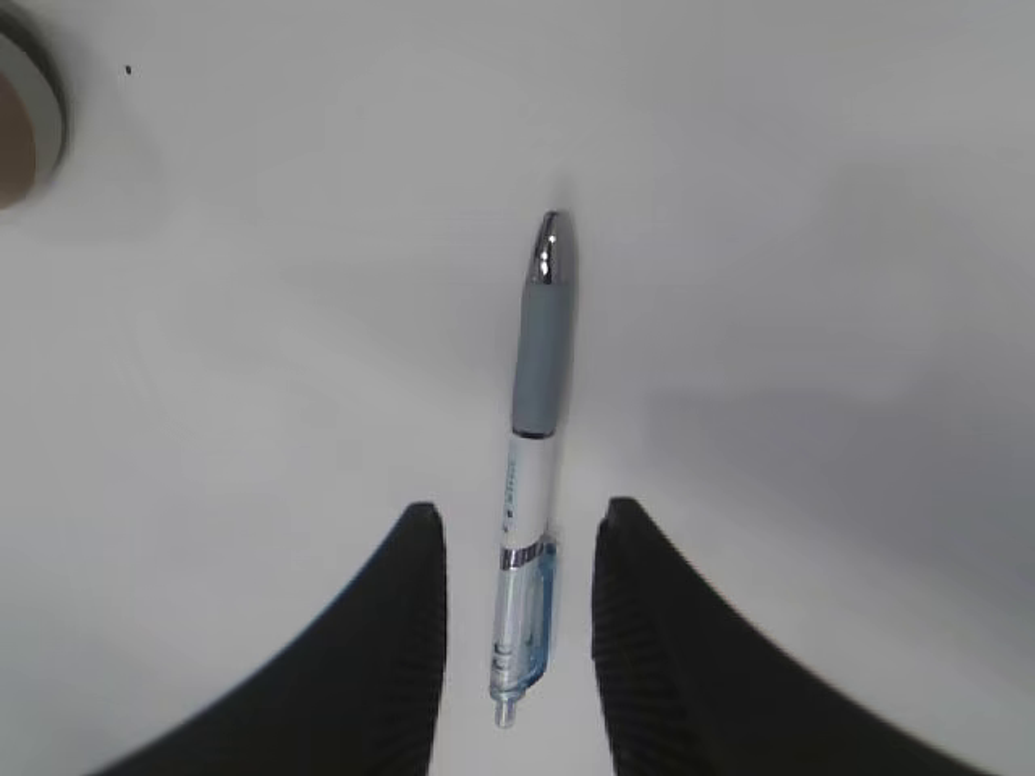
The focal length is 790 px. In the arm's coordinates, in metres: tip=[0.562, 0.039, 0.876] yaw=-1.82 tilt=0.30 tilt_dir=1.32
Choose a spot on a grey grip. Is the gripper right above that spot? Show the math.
Grey grip: at (544, 351)
Going straight down, the gripper lands at: (608, 328)
Offset right in the image ≈ -0.015 m
Offset up in the image ≈ -0.004 m
Image right, in the arm's axes = (cos(yaw), sin(yaw)) = (cos(-1.82), sin(-1.82)) = (-0.247, -0.969)
Image up, in the arm's axes = (-sin(yaw), cos(yaw)) = (0.969, -0.247)
Move = offset right × image right + offset up × image up = -0.015 × (-0.247, -0.969) + (-0.004) × (0.969, -0.247) = (0.000, 0.016) m
New position = tip + move = (0.562, 0.039) + (0.000, 0.016) = (0.562, 0.055) m
Distance to move = √(0.000² + 0.016²) = 0.016 m
Lined up (within 0.02 m)? 0.016 < 0.02, so yes
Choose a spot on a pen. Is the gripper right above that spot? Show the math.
Pen: at (523, 590)
Going straight down, the gripper lands at: (608, 328)
Offset right in the image ≈ -0.017 m
Offset up in the image ≈ -0.072 m
Image right, in the arm's axes = (cos(yaw), sin(yaw)) = (cos(-1.82), sin(-1.82)) = (-0.247, -0.969)
Image up, in the arm's axes = (-sin(yaw), cos(yaw)) = (0.969, -0.247)
Move = offset right × image right + offset up × image up = -0.017 × (-0.247, -0.969) + (-0.072) × (0.969, -0.247) = (-0.066, 0.034) m
New position = tip + move = (0.562, 0.039) + (-0.066, 0.034) = (0.496, 0.073) m
Distance to move = √((-0.066)² + 0.034²) = 0.074 m
Lined up (within 0.02 m)? 0.074 ≥ 0.02, so no
